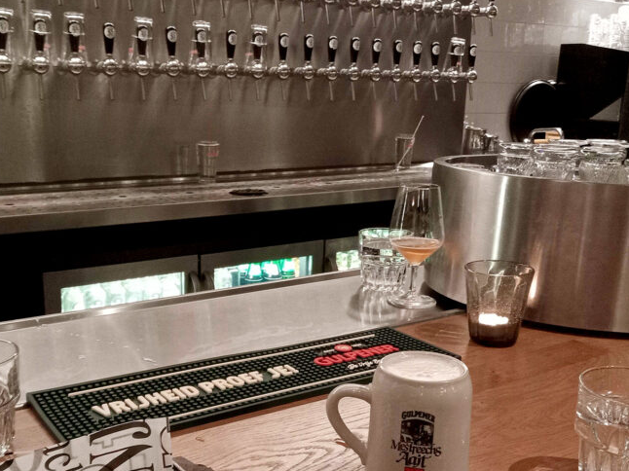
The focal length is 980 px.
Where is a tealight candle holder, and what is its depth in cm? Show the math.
Location: (497, 300)
Endpoints: (491, 344), (501, 261)
Apparent size = √((501 - 491)² + (344 - 261)²) = 84 px
True size ≈ 9.0 cm
Distance from the camera = focal length · true size / apparent size = 980 · 9.0 / 84 = 105.0 cm
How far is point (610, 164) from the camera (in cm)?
115.4
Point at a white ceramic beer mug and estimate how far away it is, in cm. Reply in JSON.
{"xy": [411, 432], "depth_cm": 70.5}
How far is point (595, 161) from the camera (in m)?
1.171
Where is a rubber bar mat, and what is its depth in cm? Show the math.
Location: (222, 384)
Endpoints: (40, 415), (456, 354)
Apparent size = √((456 - 40)² + (415 - 354)²) = 420 px
True size ≈ 38.9 cm
Distance from the camera = focal length · true size / apparent size = 980 · 38.9 / 420 = 90.8 cm
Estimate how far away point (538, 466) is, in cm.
78.9
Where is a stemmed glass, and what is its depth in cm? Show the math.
Location: (417, 236)
Endpoints: (410, 307), (421, 185)
Apparent size = √((421 - 410)² + (307 - 185)²) = 122 px
True size ≈ 14.6 cm
Distance from the camera = focal length · true size / apparent size = 980 · 14.6 / 122 = 117.3 cm
